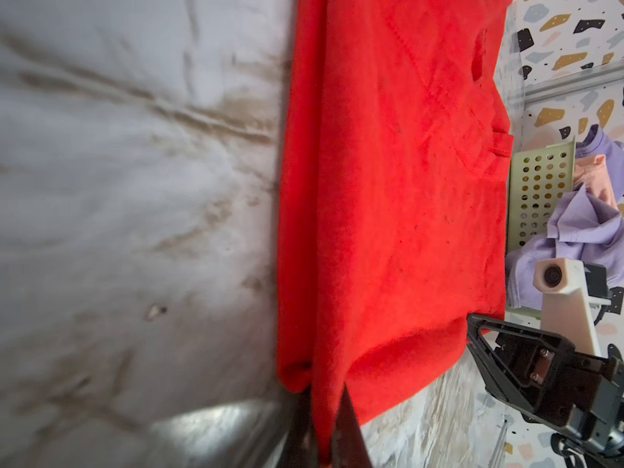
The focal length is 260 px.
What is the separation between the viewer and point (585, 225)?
35.2cm

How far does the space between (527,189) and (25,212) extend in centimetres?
56.8

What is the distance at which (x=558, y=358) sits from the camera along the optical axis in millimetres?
200

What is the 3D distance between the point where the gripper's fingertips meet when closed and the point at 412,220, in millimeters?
83

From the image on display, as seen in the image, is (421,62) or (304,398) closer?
(304,398)

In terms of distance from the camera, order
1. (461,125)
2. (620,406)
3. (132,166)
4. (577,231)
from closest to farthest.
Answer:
(132,166)
(461,125)
(620,406)
(577,231)

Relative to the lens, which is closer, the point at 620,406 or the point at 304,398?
the point at 304,398

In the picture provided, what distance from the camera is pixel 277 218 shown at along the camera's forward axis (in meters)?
0.082

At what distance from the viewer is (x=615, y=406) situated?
173mm

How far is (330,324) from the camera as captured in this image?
0.268 ft

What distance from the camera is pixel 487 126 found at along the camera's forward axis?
0.202 m

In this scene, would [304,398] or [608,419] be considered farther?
[608,419]

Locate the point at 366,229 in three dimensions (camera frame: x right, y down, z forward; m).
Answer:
(0.019, -0.001, 0.092)

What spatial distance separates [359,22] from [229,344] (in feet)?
0.325

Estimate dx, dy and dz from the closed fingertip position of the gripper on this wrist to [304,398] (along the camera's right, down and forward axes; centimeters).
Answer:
(-0.7, -0.7, -1.2)

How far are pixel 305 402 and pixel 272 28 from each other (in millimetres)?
103

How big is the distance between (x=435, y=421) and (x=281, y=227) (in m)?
0.214

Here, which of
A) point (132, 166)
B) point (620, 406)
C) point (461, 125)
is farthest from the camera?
point (620, 406)

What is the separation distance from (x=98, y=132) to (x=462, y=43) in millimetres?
182

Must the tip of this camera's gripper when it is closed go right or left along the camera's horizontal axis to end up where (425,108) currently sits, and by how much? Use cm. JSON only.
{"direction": "right", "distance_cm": 5.4}

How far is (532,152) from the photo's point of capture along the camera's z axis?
0.424m

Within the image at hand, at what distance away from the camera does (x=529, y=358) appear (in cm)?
21.1

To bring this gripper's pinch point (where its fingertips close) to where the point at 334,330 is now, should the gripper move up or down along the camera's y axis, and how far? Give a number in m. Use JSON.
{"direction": "up", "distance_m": 0.026}

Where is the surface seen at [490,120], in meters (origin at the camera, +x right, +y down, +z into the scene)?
(0.143, -0.084, 0.204)

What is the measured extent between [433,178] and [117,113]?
5.49 inches

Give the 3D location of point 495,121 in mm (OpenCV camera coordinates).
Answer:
(160, -91, 221)

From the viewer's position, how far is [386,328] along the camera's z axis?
11.8cm
